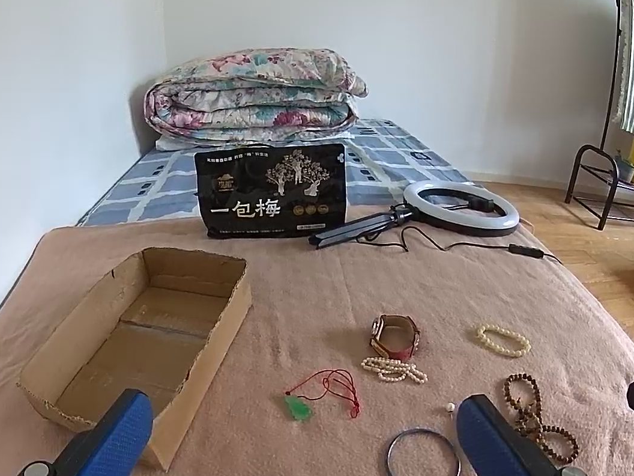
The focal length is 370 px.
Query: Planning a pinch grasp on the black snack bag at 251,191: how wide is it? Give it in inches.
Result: 5.7 inches.
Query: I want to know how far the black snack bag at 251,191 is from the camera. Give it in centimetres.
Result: 56.7 centimetres.
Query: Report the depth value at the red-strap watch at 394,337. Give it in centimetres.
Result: 41.8 centimetres.
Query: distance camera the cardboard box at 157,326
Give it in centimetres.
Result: 42.6 centimetres.
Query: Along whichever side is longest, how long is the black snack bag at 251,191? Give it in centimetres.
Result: 23.6 centimetres.
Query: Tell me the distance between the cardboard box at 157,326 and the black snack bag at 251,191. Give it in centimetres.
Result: 26.2 centimetres.
